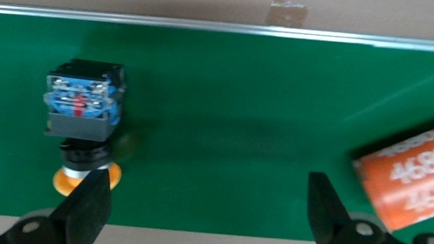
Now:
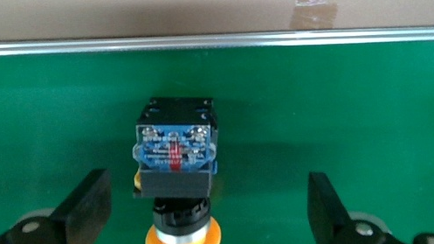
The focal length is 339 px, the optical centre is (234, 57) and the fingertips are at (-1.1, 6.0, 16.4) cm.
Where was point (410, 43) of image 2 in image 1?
[354, 44]
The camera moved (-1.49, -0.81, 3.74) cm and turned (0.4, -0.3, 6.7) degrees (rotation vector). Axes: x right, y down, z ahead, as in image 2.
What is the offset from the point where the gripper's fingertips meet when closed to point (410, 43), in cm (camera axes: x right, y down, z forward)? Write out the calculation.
Same point in image 1: (354, 44)
Lens distortion: small
Without the rotation = (354, 44) rotated by (-0.4, 0.3, -6.7) degrees = (354, 32)
Parallax in x = 354 - 410 = -56 px
Pixels from centre = 354 - 234 = 120 px
Depth = (focal length * move right - pixels from centre * move ahead) / parallax = (339 * (-1.49) - 120 * 3.74) / (-56) = (-505.11 - 448.8) / (-56) = -953.91 / (-56) = 17.0 cm
Right of the camera = (x - centre x) * depth / focal length = (410 - 234) * 17.0 / 339 = 8.8 cm
Down from the camera = (y - centre y) * depth / focal length = (43 - 57) * 17.0 / 339 = -0.7 cm
Offset = (right, down, depth) - fingertips = (8.8, -0.7, 17.0) - (-1.1, 6.0, 16.4) = (9.9, -6.7, 0.6) cm
Between the fingers? no
